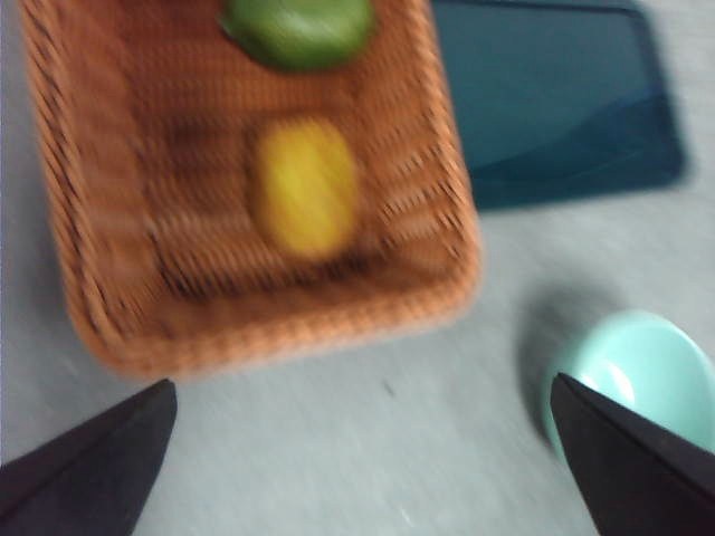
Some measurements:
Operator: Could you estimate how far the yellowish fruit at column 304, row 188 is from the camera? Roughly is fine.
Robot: 25 centimeters
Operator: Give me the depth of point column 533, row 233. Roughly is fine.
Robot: 37 centimeters
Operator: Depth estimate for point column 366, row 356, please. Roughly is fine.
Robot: 31 centimeters
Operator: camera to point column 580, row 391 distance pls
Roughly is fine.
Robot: 11 centimeters
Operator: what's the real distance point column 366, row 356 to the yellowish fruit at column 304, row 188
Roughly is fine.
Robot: 11 centimeters
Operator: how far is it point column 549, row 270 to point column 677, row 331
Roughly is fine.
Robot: 9 centimeters
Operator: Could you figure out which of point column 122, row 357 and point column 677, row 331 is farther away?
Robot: point column 677, row 331
